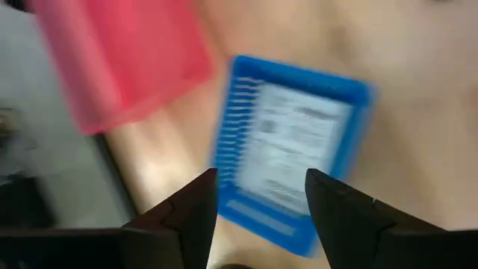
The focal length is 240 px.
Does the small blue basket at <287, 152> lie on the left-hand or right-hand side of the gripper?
right
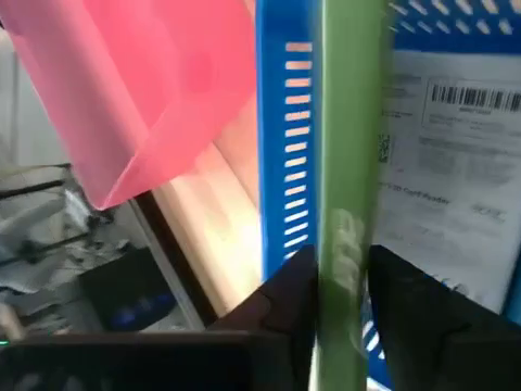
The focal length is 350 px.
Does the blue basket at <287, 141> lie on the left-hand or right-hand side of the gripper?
left
